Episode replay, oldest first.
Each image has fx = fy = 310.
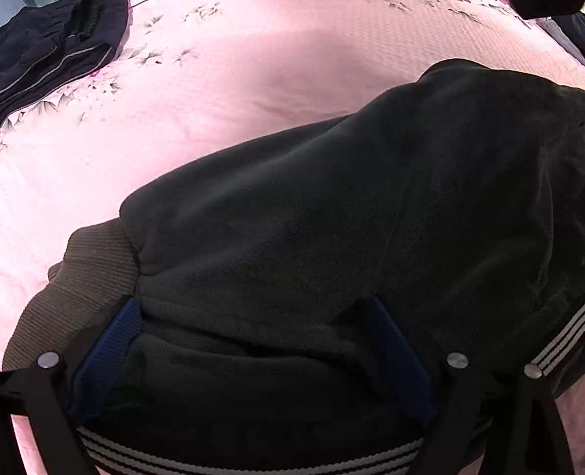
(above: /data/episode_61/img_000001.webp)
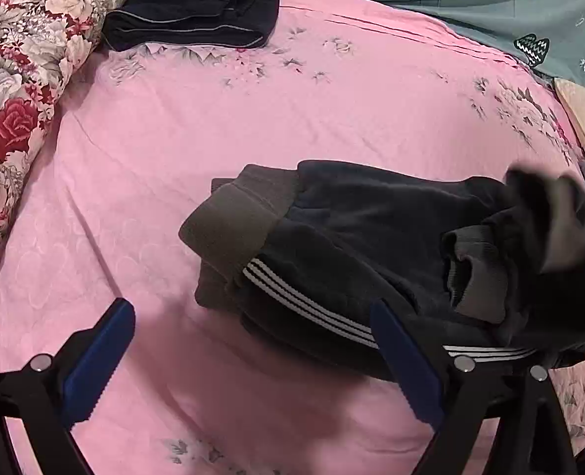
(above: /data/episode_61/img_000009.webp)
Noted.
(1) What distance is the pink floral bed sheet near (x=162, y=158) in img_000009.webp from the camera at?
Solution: 26.3 cm
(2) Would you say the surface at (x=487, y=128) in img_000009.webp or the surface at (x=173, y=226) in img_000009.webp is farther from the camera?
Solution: the surface at (x=487, y=128) in img_000009.webp
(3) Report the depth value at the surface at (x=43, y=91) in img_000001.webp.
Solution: 24.1 cm
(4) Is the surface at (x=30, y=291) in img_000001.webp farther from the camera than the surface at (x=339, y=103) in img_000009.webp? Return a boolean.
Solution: false
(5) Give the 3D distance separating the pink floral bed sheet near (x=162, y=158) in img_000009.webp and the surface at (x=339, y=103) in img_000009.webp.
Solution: 21.1 cm
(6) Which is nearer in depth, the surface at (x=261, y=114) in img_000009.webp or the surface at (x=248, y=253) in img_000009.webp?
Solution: the surface at (x=248, y=253) in img_000009.webp
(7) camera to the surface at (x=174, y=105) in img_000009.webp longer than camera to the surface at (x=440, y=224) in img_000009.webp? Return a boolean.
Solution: true
